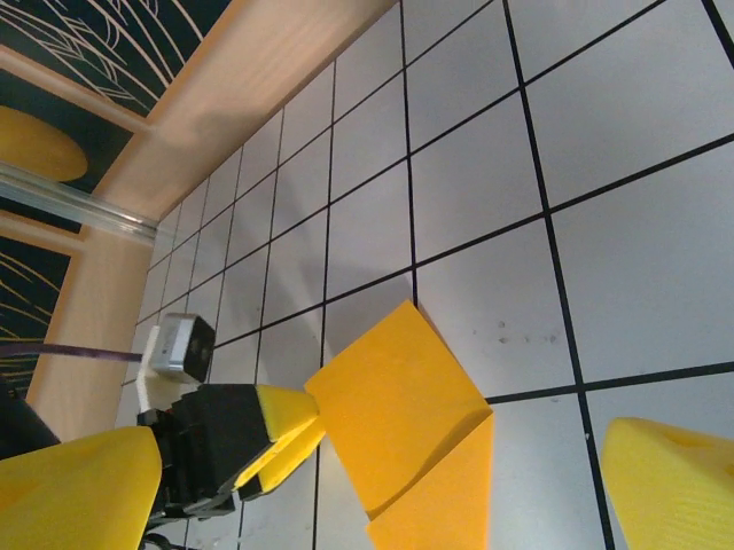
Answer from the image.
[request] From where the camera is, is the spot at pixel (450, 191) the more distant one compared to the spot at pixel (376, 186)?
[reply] No
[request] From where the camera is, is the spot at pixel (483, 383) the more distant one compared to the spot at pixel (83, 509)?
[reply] Yes
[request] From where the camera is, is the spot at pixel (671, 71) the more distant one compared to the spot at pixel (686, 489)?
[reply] Yes
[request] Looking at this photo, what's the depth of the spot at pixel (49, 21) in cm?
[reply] 51.0 cm
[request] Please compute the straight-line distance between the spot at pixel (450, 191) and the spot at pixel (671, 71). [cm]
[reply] 14.0 cm
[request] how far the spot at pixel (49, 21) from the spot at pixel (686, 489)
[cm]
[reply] 68.4 cm
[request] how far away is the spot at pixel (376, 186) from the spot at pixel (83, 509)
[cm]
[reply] 33.9 cm
